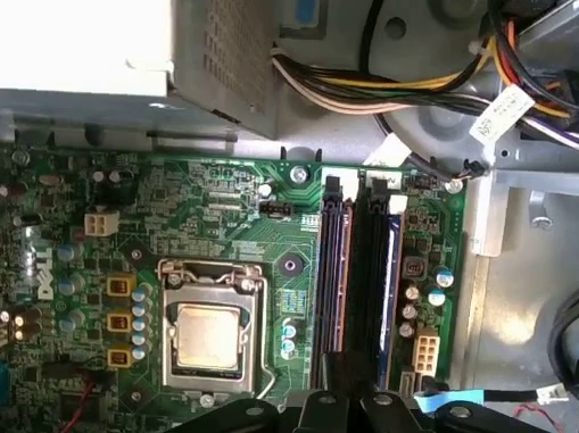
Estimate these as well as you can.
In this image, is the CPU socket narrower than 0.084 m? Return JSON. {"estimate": true}
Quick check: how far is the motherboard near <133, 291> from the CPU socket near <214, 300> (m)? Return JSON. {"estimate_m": 0.039}
